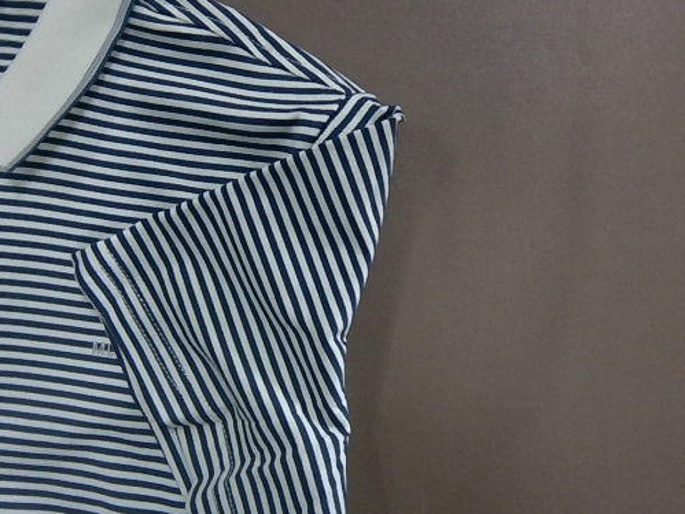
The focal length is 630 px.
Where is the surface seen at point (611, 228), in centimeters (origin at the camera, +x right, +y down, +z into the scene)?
(11.9, -1.2, 27.8)

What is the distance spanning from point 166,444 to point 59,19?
0.207 meters

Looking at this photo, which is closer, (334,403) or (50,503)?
(334,403)

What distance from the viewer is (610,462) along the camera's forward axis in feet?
0.909

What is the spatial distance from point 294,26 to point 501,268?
0.487ft

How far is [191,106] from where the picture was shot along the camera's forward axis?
298mm

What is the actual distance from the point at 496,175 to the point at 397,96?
58 mm

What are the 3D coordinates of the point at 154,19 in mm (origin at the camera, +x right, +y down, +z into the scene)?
(-88, -110, 298)

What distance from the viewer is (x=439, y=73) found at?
289 mm

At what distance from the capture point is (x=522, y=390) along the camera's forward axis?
0.927 feet

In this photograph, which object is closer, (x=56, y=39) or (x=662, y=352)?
(x=662, y=352)

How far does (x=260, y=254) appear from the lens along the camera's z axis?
28.7 centimetres

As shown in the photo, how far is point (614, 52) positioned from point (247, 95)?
6.55 inches

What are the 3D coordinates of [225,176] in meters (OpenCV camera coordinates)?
(-0.055, -0.038, 0.304)

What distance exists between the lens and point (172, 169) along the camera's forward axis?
11.98 inches

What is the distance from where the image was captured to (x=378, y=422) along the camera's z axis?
292 millimetres

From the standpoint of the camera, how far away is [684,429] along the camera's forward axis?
0.273 m

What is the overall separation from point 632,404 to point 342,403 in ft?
0.420

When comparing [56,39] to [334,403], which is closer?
[334,403]

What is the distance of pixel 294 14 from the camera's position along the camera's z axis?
29.9 cm

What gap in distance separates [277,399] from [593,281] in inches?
5.89
